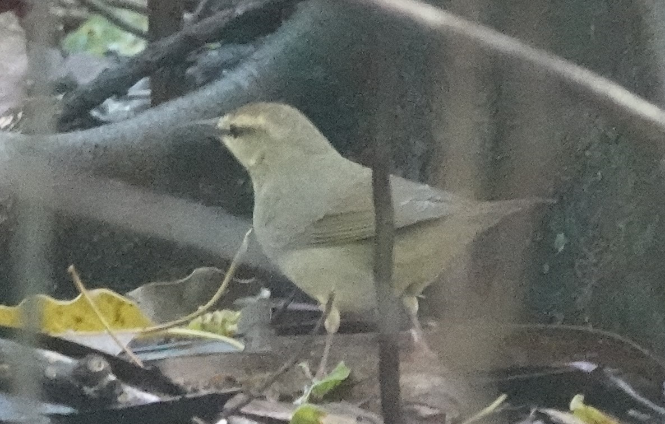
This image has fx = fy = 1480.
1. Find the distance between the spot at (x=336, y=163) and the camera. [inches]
~21.2 inches.
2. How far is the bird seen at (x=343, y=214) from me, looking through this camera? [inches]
~20.8 inches.
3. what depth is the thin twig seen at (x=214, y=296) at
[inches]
~21.8 inches.
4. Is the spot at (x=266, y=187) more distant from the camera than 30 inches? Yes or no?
No.
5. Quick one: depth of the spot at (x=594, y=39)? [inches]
~21.5 inches.
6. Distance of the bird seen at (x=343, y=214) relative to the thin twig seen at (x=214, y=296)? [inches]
~2.5 inches.
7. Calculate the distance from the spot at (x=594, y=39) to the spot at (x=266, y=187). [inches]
~5.3 inches.
